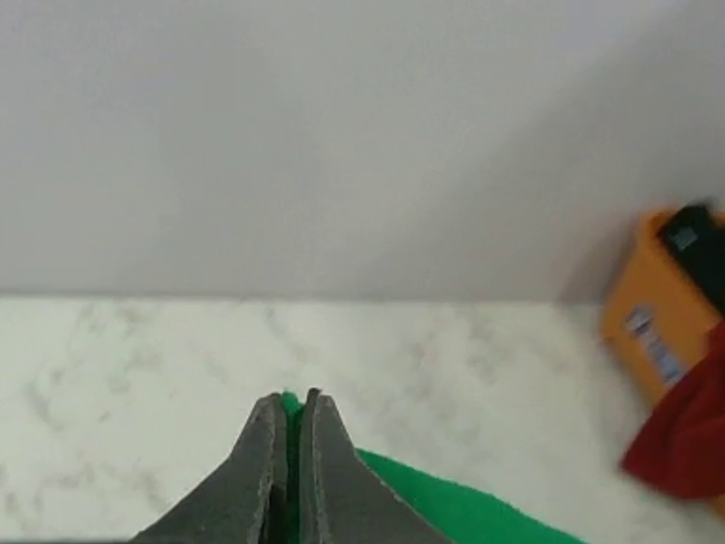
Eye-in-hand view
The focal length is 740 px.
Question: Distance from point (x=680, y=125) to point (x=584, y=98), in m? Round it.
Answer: 0.14 metres.

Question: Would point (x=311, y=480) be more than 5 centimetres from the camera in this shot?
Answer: Yes.

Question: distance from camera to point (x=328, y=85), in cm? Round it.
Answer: 72 centimetres.

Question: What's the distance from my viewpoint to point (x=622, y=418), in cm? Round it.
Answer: 89 centimetres.

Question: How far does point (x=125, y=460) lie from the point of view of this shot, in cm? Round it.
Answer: 68 centimetres.

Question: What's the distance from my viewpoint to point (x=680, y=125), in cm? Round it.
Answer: 86 centimetres.

